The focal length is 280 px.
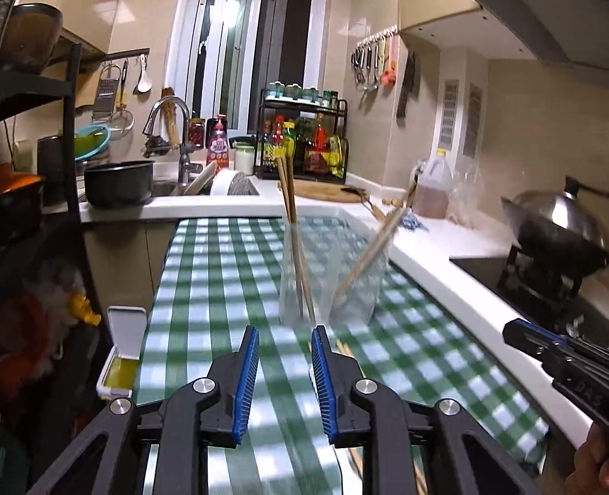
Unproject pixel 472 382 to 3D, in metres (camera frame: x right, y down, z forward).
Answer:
(0.238, 0.182, 0.299)

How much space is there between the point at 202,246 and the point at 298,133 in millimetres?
834

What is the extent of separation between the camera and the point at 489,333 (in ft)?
1.127

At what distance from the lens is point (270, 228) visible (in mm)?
756

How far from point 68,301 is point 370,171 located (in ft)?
3.973

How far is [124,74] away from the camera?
900 millimetres

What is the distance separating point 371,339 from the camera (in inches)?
14.83

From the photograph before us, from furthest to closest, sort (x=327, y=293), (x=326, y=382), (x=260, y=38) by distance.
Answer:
(x=260, y=38) → (x=327, y=293) → (x=326, y=382)

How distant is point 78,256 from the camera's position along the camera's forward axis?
62.6 centimetres

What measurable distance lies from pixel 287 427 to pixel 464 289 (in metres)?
0.380

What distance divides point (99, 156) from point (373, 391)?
128.9 cm

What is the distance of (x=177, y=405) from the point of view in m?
0.062

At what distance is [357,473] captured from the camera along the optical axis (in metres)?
0.186

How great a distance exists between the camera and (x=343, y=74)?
1226mm

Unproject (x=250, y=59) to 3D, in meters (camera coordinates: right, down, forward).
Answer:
(-0.256, -0.962, 1.156)

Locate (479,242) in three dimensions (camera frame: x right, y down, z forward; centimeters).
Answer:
(55.0, -2.3, 74.2)

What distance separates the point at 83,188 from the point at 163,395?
39.07 inches

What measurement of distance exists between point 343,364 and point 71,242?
864 mm

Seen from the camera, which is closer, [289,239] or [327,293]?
[289,239]

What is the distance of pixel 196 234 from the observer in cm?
65.8

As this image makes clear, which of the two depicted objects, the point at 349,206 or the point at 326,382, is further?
the point at 349,206

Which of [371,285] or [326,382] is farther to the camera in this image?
[371,285]

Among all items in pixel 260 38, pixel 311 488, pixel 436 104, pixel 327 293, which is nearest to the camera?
pixel 311 488
